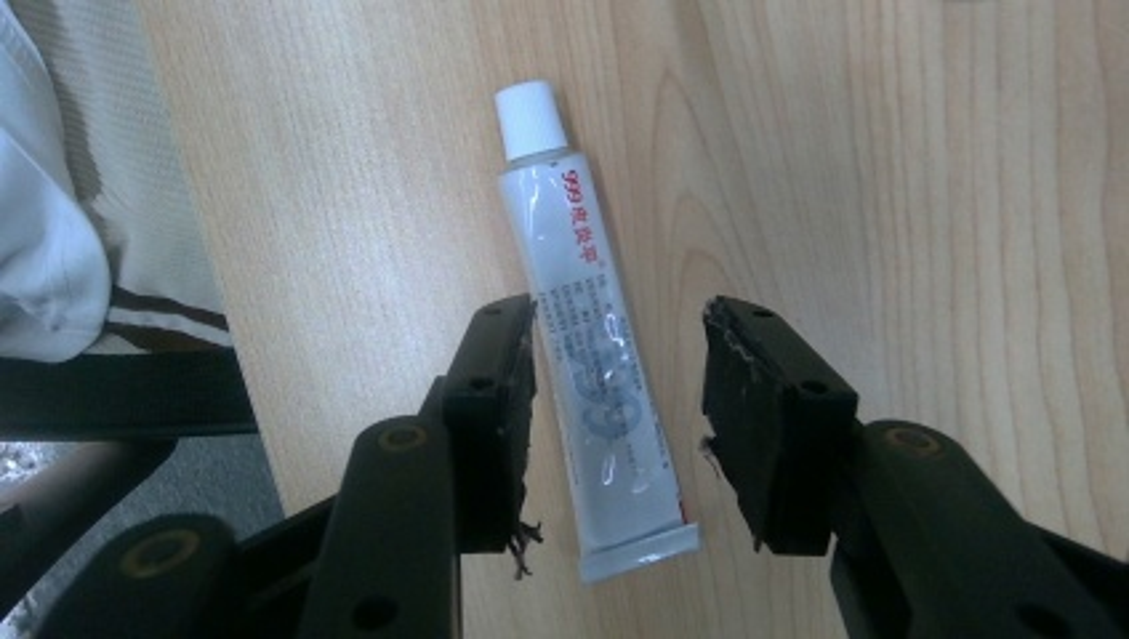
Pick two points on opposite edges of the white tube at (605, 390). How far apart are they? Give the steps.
True size: about 12.4 cm
Edges: (541, 82), (641, 562)
Apparent size = sqrt((641 - 541)^2 + (562 - 82)^2) = 490 px
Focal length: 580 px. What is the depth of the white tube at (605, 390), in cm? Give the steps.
Distance from the camera = focal length * true size / apparent size = 580 * 12.4 / 490 = 14.7 cm
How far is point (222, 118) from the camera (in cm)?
14.6
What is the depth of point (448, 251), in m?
0.152
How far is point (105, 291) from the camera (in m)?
0.233
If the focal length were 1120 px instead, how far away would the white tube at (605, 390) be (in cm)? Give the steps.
Distance from the camera = focal length * true size / apparent size = 1120 * 12.4 / 490 = 28.3 cm
